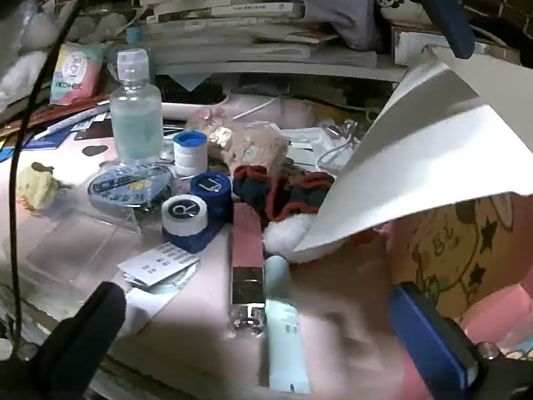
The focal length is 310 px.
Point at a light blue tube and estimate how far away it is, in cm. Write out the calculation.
Location: (284, 338)
Opposite edges: (265, 327), (299, 323)
Apparent span = √((299 − 265)² + (327 − 323)²) = 34 px
Real span ≈ 1.7 cm
Distance = focal length × real span / apparent span = 310 × 1.7 / 34 = 15.5 cm
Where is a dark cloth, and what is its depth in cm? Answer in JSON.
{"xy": [284, 194], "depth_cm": 18.9}
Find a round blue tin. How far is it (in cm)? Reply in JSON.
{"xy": [131, 186], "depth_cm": 22.3}
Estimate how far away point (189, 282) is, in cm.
17.9
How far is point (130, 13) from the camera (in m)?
0.553
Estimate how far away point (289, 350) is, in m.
0.139
